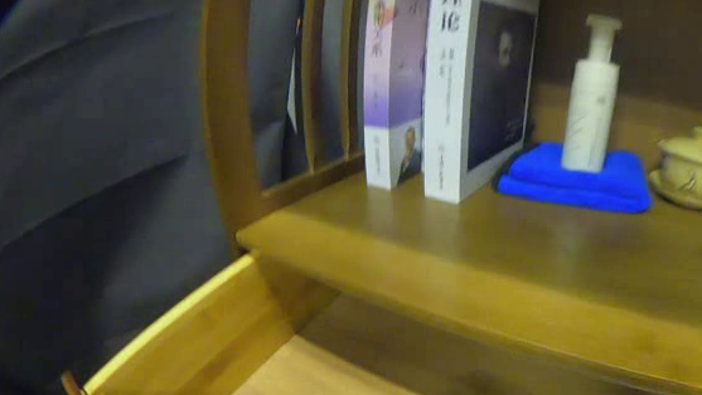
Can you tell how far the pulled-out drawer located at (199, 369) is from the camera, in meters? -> 0.282
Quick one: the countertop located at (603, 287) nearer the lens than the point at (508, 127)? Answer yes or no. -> Yes.
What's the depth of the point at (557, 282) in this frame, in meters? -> 0.213
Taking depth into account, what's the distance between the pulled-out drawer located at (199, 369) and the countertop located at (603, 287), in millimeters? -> 297
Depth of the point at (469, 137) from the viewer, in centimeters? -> 32.2
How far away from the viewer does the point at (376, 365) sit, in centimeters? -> 31.5
